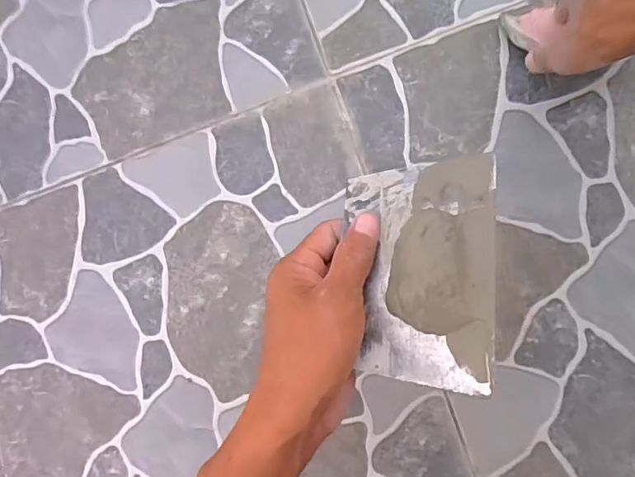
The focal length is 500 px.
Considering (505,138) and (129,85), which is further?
(129,85)

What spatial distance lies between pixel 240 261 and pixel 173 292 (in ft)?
0.22

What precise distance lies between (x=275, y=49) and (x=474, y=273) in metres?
0.28

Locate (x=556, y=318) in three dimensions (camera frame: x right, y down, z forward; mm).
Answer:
(194, 65, 406)

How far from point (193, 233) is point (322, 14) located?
22.8 cm

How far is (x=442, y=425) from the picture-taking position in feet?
1.36

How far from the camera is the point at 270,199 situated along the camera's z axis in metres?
0.44

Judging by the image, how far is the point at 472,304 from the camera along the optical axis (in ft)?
0.91

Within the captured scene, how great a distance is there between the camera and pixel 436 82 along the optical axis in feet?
1.41

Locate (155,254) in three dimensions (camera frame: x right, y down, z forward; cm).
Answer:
(-14.6, 1.5, 45.2)

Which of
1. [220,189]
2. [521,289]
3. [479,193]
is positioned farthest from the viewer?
[220,189]

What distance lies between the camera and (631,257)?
401 mm

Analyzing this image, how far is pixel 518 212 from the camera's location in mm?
409

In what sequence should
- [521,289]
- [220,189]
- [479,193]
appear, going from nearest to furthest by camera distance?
[479,193]
[521,289]
[220,189]

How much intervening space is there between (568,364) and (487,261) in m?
0.18

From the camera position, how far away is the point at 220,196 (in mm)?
448

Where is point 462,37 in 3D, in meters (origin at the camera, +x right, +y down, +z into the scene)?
(0.124, -0.172, 0.429)

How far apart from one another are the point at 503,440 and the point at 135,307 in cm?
33.4

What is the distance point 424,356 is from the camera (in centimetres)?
27.9

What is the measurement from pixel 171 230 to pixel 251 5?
218mm

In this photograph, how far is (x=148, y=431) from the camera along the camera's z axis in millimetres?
439

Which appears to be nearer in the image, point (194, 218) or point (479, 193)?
point (479, 193)
